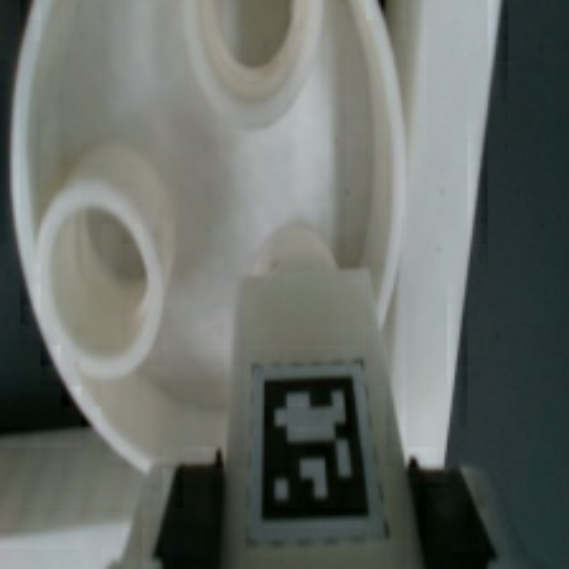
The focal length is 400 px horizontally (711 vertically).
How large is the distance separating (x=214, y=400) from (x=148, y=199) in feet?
0.16

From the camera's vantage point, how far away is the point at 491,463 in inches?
6.97

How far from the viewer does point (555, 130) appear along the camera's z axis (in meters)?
0.14

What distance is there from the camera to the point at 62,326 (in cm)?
11.6

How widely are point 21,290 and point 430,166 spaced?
0.443ft

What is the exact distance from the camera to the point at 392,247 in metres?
0.12

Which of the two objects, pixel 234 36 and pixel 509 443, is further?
pixel 509 443

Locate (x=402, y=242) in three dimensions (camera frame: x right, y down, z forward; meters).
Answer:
(0.033, -0.006, 0.116)

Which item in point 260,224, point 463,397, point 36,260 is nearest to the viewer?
point 36,260

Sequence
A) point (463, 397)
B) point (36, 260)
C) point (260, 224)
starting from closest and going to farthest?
point (36, 260) → point (260, 224) → point (463, 397)

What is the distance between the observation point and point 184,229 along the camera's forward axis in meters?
0.13

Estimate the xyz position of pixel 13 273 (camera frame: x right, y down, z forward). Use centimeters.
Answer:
(-9.3, -0.1, 13.6)

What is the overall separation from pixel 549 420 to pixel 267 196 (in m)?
0.14

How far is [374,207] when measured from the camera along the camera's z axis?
0.13m

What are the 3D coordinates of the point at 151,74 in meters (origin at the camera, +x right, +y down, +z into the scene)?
(-0.041, -0.034, 0.120)

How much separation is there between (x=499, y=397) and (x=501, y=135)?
6.4 centimetres

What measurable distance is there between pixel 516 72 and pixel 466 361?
6.4 centimetres

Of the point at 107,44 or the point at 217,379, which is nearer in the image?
the point at 107,44

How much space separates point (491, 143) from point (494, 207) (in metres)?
0.01

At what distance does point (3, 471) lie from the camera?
137mm

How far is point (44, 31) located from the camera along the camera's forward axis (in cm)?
10.0

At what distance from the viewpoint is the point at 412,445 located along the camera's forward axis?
134mm

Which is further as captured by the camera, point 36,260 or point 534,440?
point 534,440
